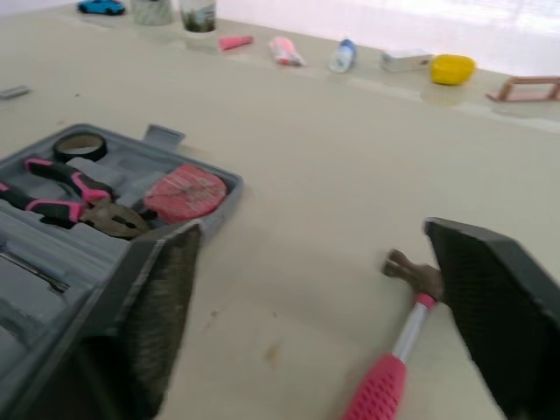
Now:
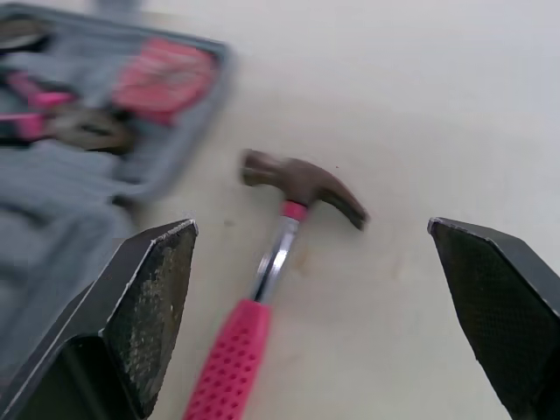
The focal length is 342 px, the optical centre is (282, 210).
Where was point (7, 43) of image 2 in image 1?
[73, 150]
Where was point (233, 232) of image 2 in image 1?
[217, 319]
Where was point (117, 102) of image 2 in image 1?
[146, 205]
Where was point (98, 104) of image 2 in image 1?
[131, 204]
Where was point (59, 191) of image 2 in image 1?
[84, 264]
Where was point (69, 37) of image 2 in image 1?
[120, 153]
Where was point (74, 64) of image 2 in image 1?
[119, 172]
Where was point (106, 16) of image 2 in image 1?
[152, 143]
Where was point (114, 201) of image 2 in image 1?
hidden
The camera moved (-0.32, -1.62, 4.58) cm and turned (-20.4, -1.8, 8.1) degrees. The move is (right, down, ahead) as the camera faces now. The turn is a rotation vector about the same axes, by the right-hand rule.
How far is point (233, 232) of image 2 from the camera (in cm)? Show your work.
In image 1: (217, 319)
Lens distortion: small
Corrected for the turn = (217, 319) rotated by (20.4, 1.8, -8.1) degrees = (238, 201)
Disparity in y = 201 − 232 = -31 px
Pixels from centre = 201 − 210 = -9 px
Depth = (focal length × move down − pixels from centre × move ahead) ÷ disparity = (342 × (-1.62) − (-9) × 4.58) ÷ (-31) = (-554.04 − (-41.22)) ÷ (-31) = -512.82 ÷ (-31) = 16.5 cm
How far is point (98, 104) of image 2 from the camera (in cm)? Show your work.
In image 1: (131, 204)
Lens distortion: small
Corrected for the turn = (131, 204) rotated by (20.4, 1.8, -8.1) degrees = (127, 100)
Disparity in x = 127 − 98 = 29 px
Pixels from centre = 127 − 282 = -155 px
Depth = (focal length × move right − pixels from centre × move ahead) ÷ disparity = (342 × (-0.32) − (-155) × 4.58) ÷ 29 = (-109.44 − (-709.9)) ÷ 29 = 600.46 ÷ 29 = 20.7 cm
